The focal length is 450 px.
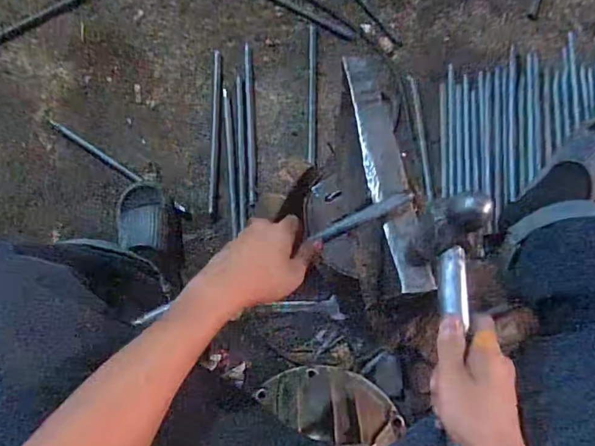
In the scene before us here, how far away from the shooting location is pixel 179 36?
95.2 cm

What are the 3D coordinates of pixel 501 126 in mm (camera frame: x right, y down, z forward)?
(398, -187, 915)

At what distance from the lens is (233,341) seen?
830 mm

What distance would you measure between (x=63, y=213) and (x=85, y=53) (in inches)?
13.44

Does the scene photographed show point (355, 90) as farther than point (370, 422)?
No

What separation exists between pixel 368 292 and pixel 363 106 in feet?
1.27

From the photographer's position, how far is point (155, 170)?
2.864 feet

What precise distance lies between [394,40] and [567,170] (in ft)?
1.38

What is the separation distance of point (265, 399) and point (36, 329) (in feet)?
1.25

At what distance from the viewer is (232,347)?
827 mm

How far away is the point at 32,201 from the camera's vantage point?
0.86m

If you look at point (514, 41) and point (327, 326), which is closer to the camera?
point (327, 326)

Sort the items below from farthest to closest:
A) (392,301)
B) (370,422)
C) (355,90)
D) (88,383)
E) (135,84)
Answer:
(135,84), (392,301), (370,422), (355,90), (88,383)

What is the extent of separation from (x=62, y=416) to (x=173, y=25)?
34.02 inches

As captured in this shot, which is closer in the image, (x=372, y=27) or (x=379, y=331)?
(x=379, y=331)

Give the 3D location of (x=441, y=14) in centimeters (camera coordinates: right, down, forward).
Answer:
(30.3, -44.0, 99.9)

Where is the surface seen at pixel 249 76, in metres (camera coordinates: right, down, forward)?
(-0.100, -0.297, 0.937)

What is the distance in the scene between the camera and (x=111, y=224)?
833 mm

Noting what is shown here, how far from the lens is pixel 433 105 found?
3.064 feet

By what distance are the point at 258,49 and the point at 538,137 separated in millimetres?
574

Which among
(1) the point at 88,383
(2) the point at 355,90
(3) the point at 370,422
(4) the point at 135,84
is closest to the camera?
(1) the point at 88,383

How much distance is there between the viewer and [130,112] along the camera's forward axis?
91.6 cm

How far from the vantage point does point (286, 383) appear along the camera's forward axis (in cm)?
78.6
